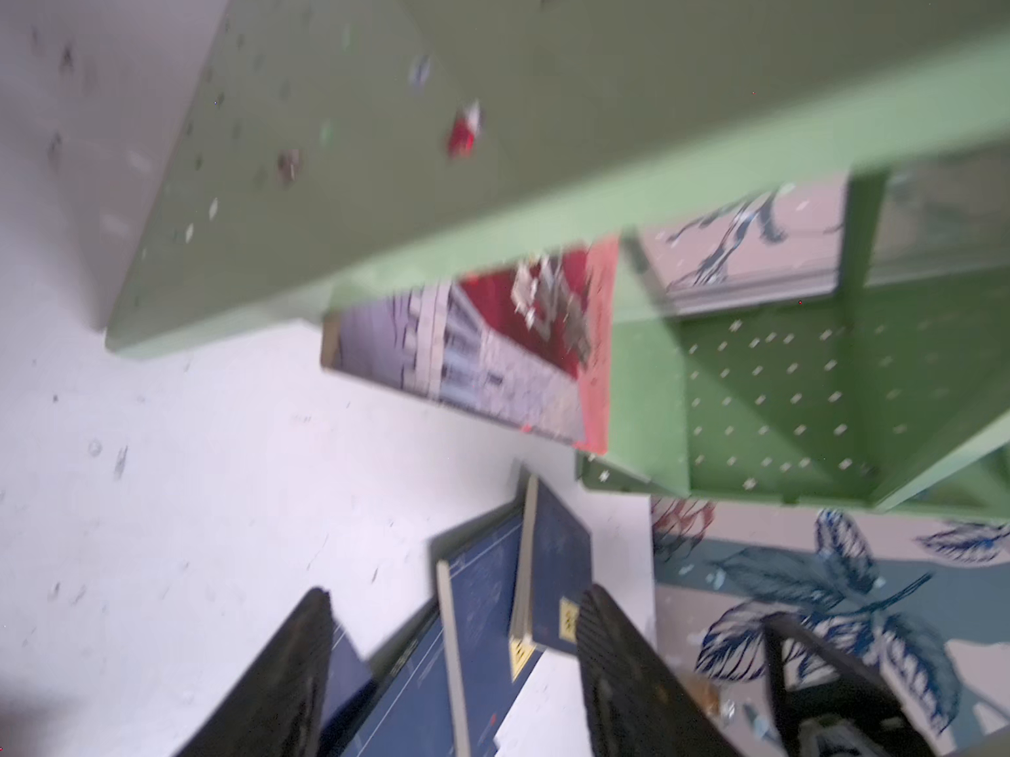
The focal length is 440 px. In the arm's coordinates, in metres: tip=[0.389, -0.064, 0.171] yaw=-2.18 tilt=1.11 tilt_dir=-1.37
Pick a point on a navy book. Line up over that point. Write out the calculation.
Navy book: at (488, 665)
Spot straight below the gripper: (151, 541)
Error right in the image ≈ 0.234 m
Error up in the image ≈ -0.106 m
Image right, in the arm's axes = (cos(yaw), sin(yaw)) = (cos(-2.18), sin(-2.18)) = (-0.572, -0.820)
Image up, in the arm's axes = (-sin(yaw), cos(yaw)) = (0.820, -0.572)
Move = error right × image right + error up × image up = 0.234 × (-0.572, -0.820) + (-0.106) × (0.820, -0.572) = (-0.221, -0.131) m
Target = tip + move = (0.389, -0.064) + (-0.221, -0.131) = (0.168, -0.195) m
Length of the move = √((-0.221)² + (-0.131)²) = 0.257 m
Lined up to begin with (within 0.02 m)? 0.257 ≥ 0.02, so no
